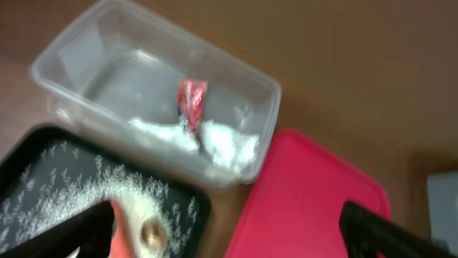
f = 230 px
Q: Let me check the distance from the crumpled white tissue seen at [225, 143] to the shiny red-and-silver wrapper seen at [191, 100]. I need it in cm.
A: Just about 11.0 cm.
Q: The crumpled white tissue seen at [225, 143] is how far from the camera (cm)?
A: Somewhere near 38.3 cm.
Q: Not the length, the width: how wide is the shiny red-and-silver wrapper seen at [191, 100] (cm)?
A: Just about 4.7 cm.
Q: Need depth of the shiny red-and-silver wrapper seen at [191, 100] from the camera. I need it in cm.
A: The shiny red-and-silver wrapper seen at [191, 100] sits about 42.9 cm away.
